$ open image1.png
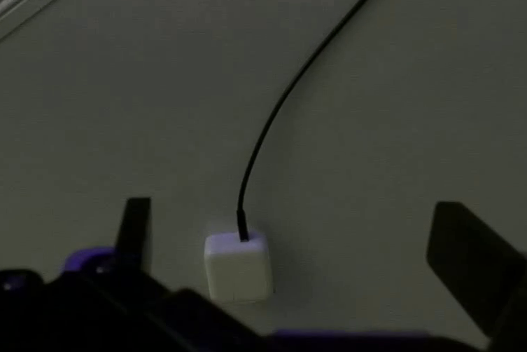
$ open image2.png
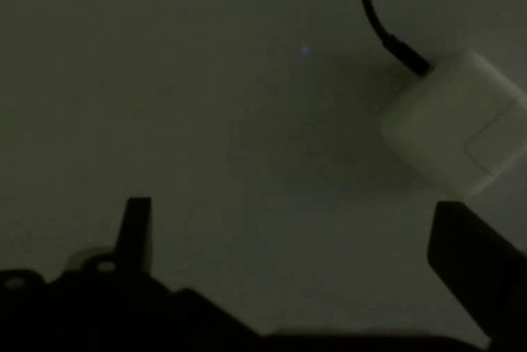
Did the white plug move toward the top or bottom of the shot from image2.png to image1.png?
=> bottom
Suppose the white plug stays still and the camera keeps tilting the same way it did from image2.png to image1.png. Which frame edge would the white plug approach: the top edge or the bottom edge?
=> the bottom edge
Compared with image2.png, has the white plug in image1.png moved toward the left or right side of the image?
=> left
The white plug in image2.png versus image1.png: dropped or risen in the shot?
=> risen
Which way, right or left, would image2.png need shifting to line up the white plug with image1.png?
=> left
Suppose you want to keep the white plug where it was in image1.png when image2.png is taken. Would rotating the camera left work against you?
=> yes
